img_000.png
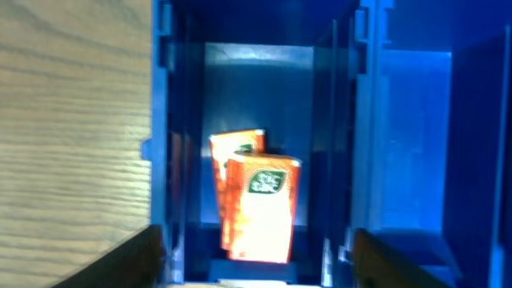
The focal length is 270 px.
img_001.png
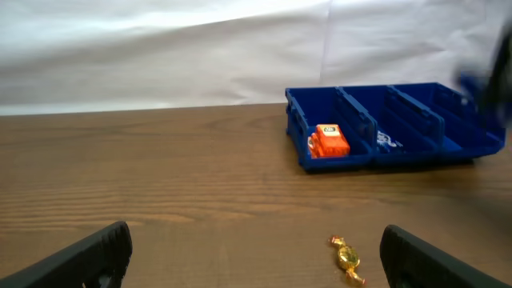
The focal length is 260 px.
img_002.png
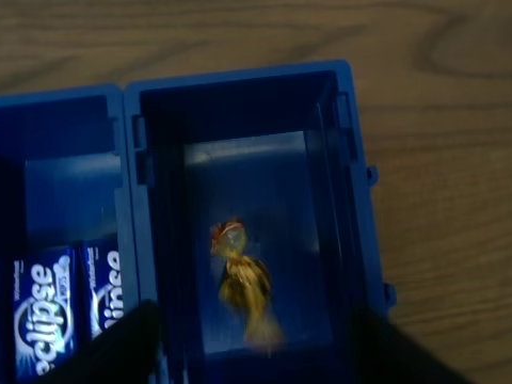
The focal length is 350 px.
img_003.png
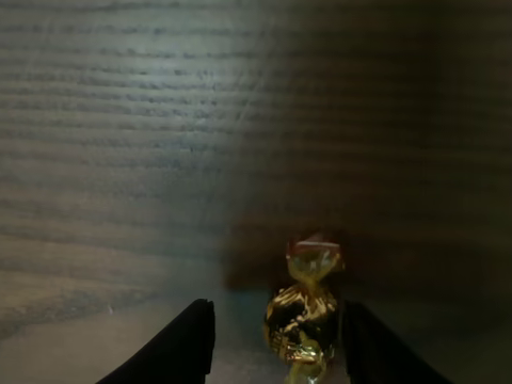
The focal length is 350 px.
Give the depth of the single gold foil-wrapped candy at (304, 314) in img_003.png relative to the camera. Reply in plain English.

The single gold foil-wrapped candy at (304, 314) in img_003.png sits about 0.087 m away.

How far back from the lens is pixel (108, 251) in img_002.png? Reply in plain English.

Close to 0.189 m.

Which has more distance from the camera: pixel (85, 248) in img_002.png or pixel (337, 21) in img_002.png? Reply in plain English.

I think pixel (337, 21) in img_002.png.

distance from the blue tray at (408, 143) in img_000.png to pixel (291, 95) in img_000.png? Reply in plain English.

That's roughly 0.096 m.

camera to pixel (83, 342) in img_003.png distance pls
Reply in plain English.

The camera is 0.119 m from pixel (83, 342) in img_003.png.

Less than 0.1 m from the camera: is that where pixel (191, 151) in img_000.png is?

nope

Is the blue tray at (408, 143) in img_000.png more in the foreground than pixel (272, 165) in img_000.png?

nope

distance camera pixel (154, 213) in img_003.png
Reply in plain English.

Close to 0.103 m.

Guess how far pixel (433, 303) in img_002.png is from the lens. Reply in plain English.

It's 0.224 m away.

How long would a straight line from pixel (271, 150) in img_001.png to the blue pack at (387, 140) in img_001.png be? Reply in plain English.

Somewhere around 0.192 m.

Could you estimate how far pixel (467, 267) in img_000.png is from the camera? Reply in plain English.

I'd estimate 0.179 m.

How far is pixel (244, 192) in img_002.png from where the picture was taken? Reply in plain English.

I'd estimate 0.226 m.

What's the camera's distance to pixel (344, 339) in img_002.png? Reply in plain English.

Estimated at 0.191 m.

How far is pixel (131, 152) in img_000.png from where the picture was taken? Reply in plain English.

The depth is 0.201 m.

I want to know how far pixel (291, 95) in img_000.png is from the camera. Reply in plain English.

0.201 m or so.

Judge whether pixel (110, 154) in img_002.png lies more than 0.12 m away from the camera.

yep

